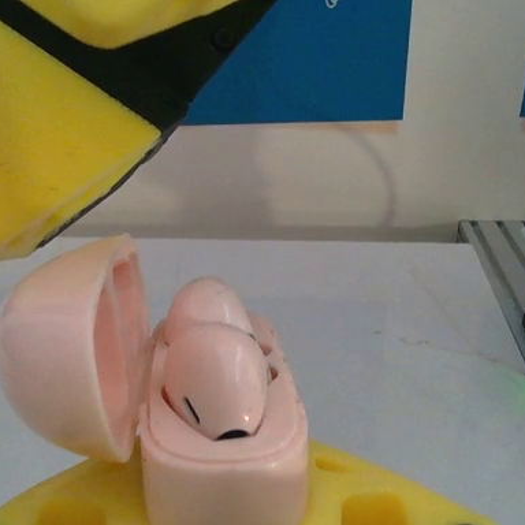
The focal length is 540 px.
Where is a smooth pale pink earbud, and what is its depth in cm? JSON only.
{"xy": [215, 369], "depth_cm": 6.0}
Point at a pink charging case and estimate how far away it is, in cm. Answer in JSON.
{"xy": [78, 354], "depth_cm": 5.7}
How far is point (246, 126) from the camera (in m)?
0.652
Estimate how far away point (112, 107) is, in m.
0.115
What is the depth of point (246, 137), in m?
0.658
